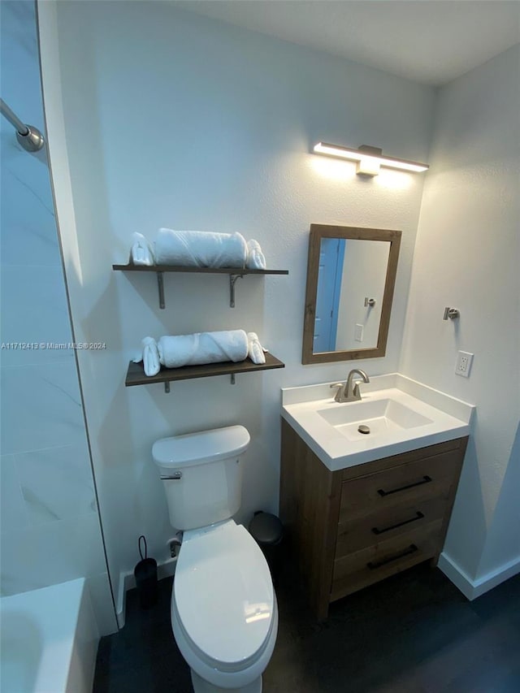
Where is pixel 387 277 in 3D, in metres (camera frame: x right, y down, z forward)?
(0.71, -0.39, 1.62)

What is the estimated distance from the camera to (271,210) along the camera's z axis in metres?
1.30

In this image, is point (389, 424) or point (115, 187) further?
point (389, 424)

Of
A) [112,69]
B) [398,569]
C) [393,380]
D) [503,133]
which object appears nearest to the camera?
[112,69]

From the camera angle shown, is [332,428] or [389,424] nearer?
[332,428]

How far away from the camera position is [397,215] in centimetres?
155

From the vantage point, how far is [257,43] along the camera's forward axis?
1.15m

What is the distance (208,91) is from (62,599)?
204 cm

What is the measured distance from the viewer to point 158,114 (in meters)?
1.09

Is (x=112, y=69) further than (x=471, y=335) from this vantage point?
No

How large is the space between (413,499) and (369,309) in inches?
38.5

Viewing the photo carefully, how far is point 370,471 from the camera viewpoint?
3.97ft

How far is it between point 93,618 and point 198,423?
2.90 ft

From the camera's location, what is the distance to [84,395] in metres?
1.07

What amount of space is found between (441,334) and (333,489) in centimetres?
100

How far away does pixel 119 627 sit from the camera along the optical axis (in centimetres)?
132

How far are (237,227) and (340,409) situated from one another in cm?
105

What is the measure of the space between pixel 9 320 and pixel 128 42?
3.44 ft

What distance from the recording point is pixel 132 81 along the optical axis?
104cm

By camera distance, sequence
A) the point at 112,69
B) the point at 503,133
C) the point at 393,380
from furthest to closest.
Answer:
the point at 393,380, the point at 503,133, the point at 112,69

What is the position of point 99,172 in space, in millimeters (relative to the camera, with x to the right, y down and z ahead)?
(-590, -640, 1060)

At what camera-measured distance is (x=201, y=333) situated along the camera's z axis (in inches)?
46.9

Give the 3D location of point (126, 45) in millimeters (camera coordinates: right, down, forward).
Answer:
(-471, -1063, 1016)
